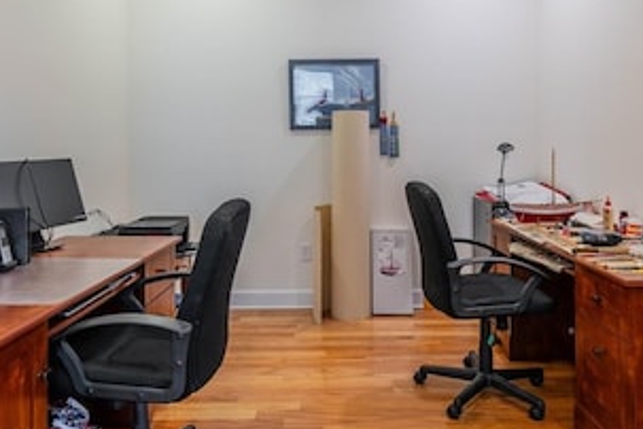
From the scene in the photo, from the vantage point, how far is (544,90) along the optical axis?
163 inches

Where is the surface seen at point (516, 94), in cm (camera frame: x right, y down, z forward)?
(155, -96, 427)

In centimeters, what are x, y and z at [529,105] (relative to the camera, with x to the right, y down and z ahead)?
(165, -88, 428)

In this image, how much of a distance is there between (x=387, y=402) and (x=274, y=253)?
176 centimetres

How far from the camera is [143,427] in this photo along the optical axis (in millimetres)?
2136

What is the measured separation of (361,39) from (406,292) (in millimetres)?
1938

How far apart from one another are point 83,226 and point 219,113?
1.30 metres

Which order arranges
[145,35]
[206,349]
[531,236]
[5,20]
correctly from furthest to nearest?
[145,35] > [531,236] > [5,20] > [206,349]

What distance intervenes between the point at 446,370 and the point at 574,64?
217 cm

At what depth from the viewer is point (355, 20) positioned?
4.17 meters

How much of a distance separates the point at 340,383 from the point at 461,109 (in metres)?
2.28

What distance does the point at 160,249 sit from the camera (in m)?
2.77

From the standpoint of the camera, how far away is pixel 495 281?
10.1ft

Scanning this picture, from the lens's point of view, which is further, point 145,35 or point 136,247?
point 145,35

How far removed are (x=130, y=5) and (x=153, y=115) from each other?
33.9 inches

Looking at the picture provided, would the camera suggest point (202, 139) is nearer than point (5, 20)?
No

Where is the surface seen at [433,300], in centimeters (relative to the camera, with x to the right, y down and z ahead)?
(56, 40, 284)

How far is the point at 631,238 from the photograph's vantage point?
110 inches

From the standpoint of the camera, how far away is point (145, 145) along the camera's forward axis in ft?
14.2

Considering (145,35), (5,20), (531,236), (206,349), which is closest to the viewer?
(206,349)

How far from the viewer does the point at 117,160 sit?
4.10 metres

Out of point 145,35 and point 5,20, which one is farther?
point 145,35

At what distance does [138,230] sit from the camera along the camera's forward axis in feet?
11.9
